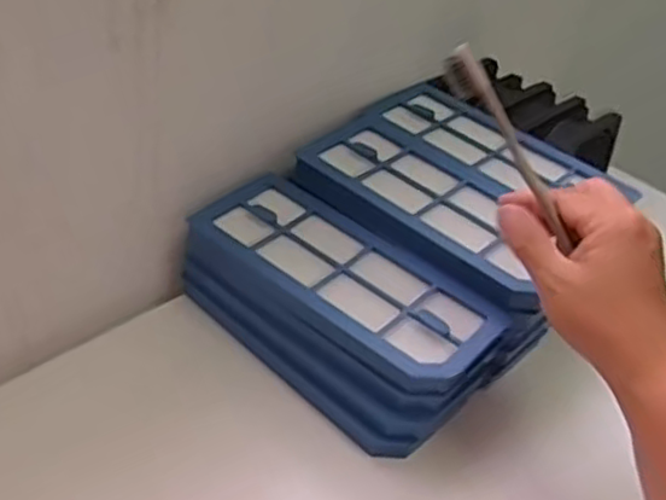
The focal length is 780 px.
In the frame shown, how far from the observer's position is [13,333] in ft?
1.63

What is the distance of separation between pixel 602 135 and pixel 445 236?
0.794 feet

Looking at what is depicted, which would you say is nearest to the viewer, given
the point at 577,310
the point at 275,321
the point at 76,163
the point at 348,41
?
the point at 577,310

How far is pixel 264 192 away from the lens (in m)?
0.58

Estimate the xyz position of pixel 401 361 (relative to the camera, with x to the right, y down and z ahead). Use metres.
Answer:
(0.040, 0.066, 0.464)

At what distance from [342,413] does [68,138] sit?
0.24m

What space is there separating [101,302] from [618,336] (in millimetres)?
332

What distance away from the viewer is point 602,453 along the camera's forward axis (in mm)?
472

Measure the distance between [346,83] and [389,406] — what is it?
0.836 feet

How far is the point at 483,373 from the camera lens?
1.721 feet

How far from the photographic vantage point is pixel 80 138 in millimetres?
453

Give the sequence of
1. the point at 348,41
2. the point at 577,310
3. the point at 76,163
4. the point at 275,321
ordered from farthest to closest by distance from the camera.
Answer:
the point at 348,41 > the point at 275,321 > the point at 76,163 > the point at 577,310

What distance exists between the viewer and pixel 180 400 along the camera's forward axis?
52.7 centimetres

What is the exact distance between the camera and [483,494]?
479 millimetres

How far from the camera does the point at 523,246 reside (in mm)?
425

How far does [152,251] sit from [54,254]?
0.08m

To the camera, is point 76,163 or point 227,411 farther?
point 227,411

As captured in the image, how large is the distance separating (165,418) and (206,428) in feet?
0.10

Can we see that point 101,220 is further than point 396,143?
No

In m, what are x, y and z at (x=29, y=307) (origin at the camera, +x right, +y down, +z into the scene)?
(-0.195, 0.037, 0.494)

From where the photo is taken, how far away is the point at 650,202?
804 millimetres

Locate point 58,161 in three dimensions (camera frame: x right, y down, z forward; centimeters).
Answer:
(-16.1, -5.2, 45.1)

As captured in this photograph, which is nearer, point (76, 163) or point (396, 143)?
point (76, 163)
